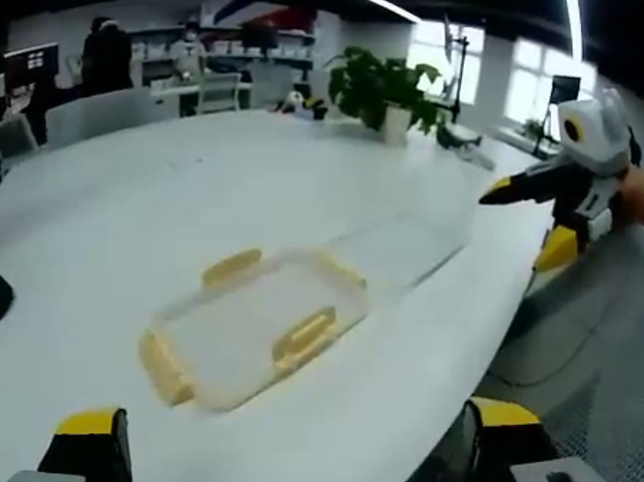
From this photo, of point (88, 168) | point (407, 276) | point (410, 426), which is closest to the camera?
point (410, 426)

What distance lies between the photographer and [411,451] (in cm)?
16.1

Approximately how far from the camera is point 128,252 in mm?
304

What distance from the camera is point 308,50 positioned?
4.647 meters

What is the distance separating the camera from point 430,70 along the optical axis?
808mm

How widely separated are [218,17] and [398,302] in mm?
4927

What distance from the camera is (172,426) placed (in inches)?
6.05

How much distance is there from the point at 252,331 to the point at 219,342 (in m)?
0.029

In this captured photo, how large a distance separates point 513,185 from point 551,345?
176 mm

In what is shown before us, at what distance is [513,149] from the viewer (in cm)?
142.9

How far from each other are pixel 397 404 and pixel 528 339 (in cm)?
19.5

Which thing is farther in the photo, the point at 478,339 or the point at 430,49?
the point at 430,49

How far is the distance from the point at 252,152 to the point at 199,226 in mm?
345

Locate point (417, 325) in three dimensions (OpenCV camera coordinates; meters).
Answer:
(0.089, 0.076, 0.264)

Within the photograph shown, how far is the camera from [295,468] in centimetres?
14.6

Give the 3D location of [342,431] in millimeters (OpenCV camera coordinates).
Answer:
(16, 125, 172)

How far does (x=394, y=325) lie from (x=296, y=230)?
176 millimetres

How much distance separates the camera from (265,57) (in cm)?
401.0

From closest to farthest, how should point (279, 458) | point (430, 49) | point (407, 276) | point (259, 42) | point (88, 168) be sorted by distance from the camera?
point (279, 458), point (407, 276), point (88, 168), point (259, 42), point (430, 49)

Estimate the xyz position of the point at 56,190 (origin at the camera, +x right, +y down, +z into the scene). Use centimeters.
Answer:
(-54.2, -12.2, 44.5)

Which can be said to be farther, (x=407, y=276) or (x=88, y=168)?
(x=88, y=168)

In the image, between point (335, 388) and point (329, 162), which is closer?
point (335, 388)

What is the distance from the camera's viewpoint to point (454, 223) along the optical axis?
462 millimetres
